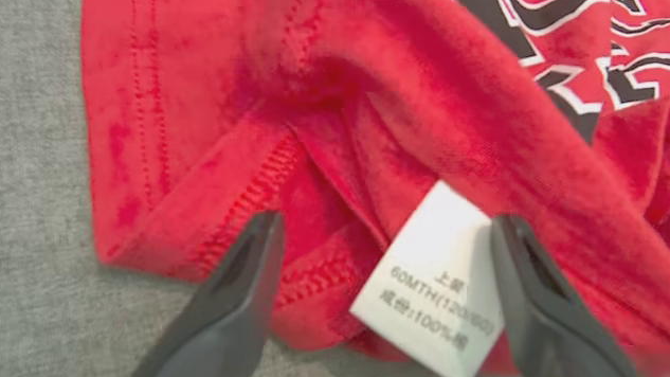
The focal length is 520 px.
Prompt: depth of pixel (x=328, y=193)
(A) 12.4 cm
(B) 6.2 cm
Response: A

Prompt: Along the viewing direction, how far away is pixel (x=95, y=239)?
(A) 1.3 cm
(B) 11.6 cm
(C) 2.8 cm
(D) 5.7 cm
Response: B

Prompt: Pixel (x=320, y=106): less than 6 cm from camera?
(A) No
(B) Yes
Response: A

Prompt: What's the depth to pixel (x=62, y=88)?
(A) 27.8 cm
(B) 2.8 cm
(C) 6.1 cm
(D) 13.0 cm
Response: D

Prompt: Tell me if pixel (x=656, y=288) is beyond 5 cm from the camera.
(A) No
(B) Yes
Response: B

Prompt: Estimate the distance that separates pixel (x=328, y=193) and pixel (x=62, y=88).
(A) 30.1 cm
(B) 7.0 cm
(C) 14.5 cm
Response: B

